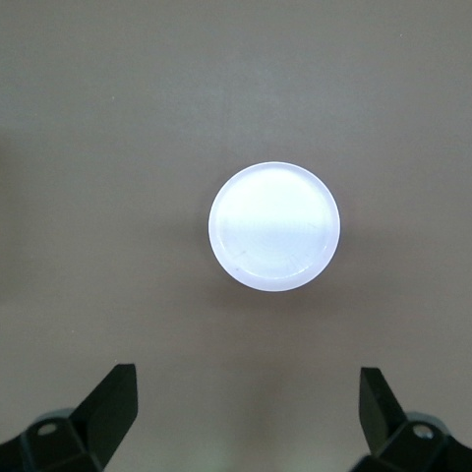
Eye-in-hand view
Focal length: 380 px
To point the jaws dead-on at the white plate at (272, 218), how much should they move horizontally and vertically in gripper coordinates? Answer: right by 0.9 cm and up by 4.2 cm
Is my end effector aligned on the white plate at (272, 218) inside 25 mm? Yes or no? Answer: no
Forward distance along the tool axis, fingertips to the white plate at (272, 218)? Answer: 38.6 cm
